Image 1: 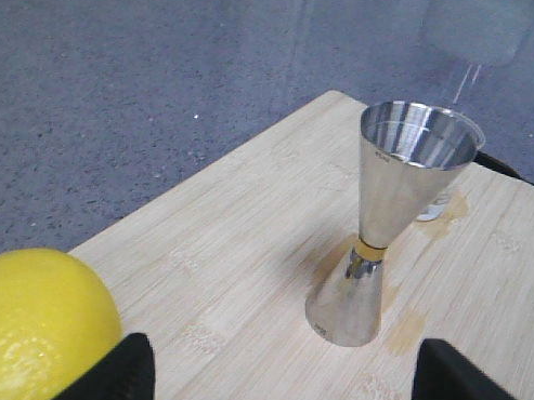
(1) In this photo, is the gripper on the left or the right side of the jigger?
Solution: left
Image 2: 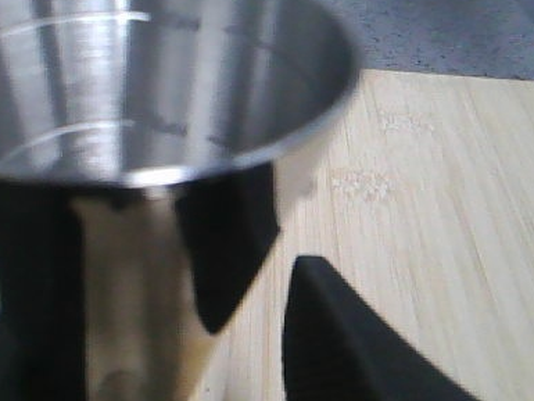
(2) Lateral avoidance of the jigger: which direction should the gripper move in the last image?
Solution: right
